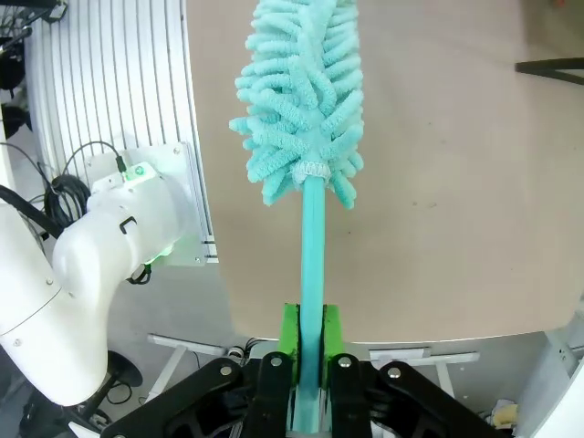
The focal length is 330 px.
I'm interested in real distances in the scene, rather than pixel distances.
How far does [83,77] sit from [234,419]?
645mm

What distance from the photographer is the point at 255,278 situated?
1.562ft

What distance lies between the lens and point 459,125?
32.3 cm

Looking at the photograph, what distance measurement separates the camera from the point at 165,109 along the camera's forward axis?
496 mm

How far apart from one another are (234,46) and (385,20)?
0.175m

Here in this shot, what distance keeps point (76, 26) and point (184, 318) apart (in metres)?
1.357

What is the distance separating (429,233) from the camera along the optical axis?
0.383 metres

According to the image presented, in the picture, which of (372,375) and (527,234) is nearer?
(372,375)

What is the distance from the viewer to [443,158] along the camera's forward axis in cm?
34.3

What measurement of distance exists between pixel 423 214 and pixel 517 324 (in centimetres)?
24.0

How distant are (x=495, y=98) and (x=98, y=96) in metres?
0.623

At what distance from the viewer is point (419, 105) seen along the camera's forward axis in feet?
1.074

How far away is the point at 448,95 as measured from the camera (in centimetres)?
31.4

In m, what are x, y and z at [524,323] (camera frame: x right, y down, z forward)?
(0.355, 0.141, 0.393)

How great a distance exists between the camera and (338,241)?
1.372 ft

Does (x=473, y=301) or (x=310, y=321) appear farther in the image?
(x=473, y=301)

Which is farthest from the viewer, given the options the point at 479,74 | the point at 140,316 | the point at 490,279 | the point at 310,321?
the point at 140,316

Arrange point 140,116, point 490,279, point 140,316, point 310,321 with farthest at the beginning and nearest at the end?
point 140,316 > point 140,116 > point 490,279 > point 310,321

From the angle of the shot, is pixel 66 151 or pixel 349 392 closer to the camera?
pixel 349 392

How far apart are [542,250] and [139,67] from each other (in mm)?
666

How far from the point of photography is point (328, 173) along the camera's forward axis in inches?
6.18

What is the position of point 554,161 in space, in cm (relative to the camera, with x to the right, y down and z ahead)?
(32.3, -8.0, 30.2)

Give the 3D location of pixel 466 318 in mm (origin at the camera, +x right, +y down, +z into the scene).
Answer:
(257, 127, 415)
